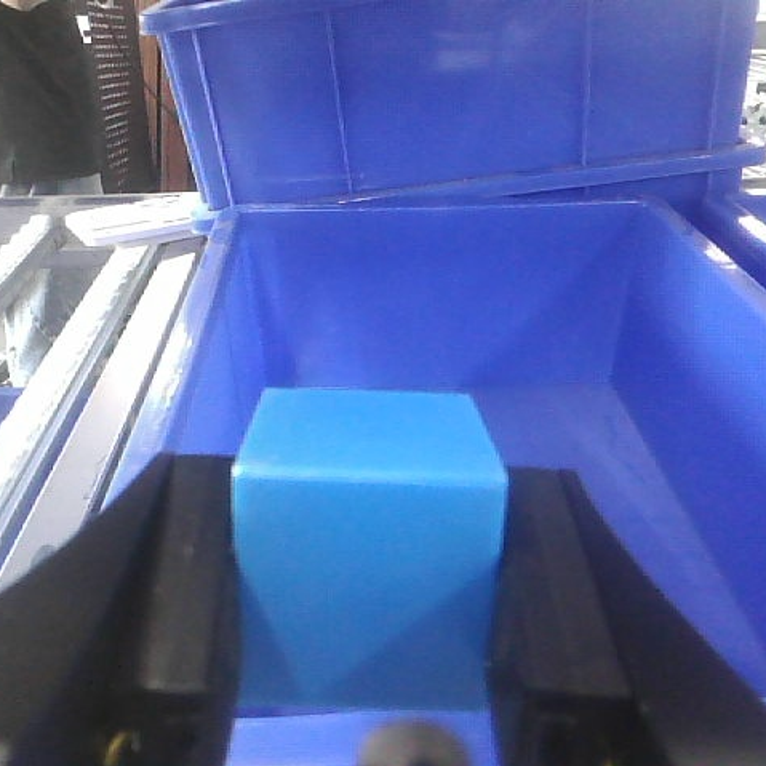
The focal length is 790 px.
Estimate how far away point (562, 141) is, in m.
0.627
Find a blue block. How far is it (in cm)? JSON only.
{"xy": [371, 528], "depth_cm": 9.8}
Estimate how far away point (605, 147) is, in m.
0.630
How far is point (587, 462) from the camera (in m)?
0.599
